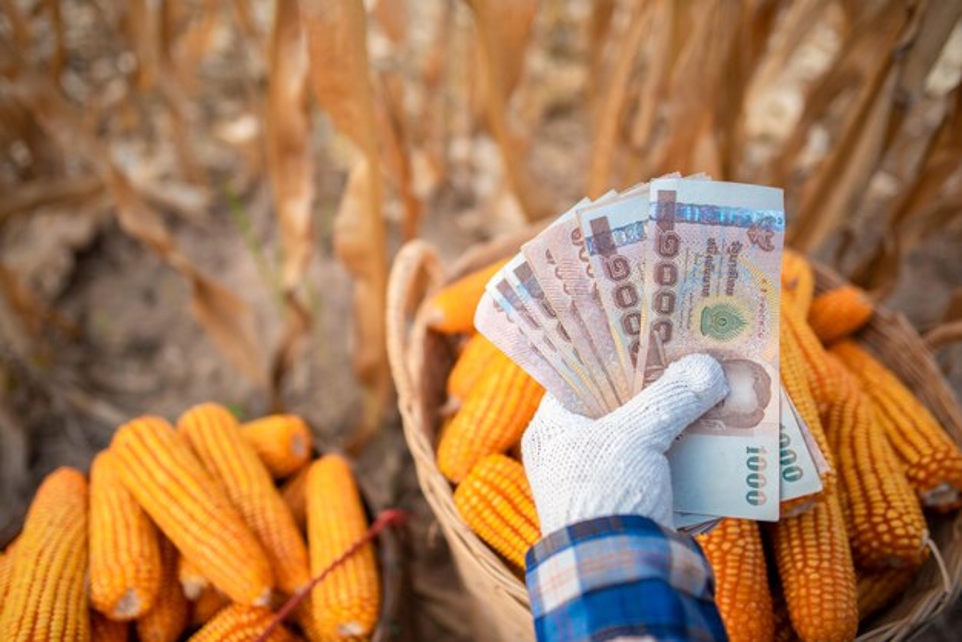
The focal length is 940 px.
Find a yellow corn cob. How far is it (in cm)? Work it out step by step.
Location: (872, 483)
Edge pixels: (832, 355), (899, 565)
Apparent span = sqrt((899 - 832)^2 + (565 - 355)^2) = 220 px
Real span ≈ 13.6 cm
Distance from the camera = focal length * real span / apparent span = 940 * 13.6 / 220 = 58.1 cm
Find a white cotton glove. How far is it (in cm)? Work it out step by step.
Location: (617, 449)
Edge pixels: (535, 503), (724, 377)
Apparent span = sqrt((724 - 535)^2 + (503 - 377)^2) = 227 px
Real span ≈ 11.4 cm
Distance from the camera = focal length * real span / apparent span = 940 * 11.4 / 227 = 47.2 cm
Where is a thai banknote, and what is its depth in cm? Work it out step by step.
Location: (726, 326)
Edge pixels: (707, 182), (735, 516)
Apparent span = sqrt((735 - 707)^2 + (516 - 182)^2) = 335 px
Real span ≈ 17.9 cm
Distance from the camera = focal length * real span / apparent span = 940 * 17.9 / 335 = 50.2 cm
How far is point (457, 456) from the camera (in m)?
0.594
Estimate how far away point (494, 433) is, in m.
0.594
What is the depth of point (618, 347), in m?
0.519
